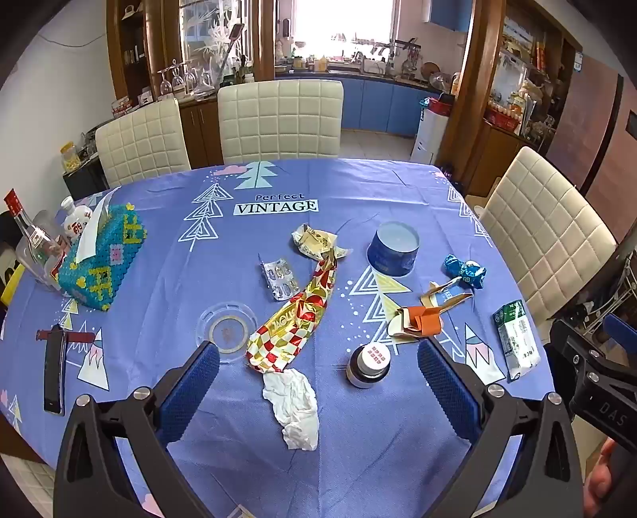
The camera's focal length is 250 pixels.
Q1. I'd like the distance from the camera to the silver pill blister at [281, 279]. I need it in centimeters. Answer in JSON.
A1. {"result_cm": 36.3}

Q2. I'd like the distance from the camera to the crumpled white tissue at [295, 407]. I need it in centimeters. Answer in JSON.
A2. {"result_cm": 24.2}

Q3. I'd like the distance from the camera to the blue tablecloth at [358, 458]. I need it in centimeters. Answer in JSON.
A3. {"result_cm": 21.4}

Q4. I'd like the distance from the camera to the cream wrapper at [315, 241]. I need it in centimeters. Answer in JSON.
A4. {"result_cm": 38.8}

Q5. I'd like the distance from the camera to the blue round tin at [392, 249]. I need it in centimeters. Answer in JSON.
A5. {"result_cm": 34.1}

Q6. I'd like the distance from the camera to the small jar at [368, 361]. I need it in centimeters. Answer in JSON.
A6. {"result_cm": 22.4}

